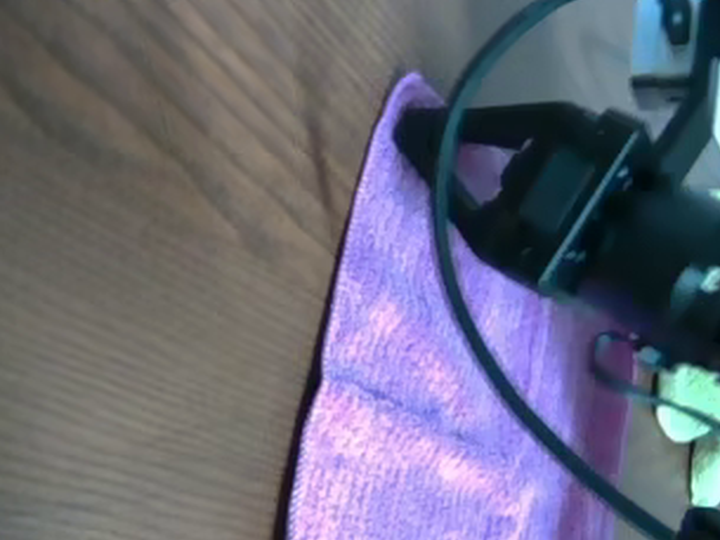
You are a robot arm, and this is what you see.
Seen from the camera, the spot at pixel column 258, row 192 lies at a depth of 0.28 meters.
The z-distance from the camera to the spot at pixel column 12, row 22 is 0.20 meters.
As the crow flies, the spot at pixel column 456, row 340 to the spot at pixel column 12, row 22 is 0.25 meters.
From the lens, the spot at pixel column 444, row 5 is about 0.38 meters away.
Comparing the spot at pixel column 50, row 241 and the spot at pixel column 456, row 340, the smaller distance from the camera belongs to the spot at pixel column 50, row 241.
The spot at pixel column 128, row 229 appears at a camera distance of 0.23 meters.
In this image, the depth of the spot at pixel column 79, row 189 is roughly 0.22 meters.
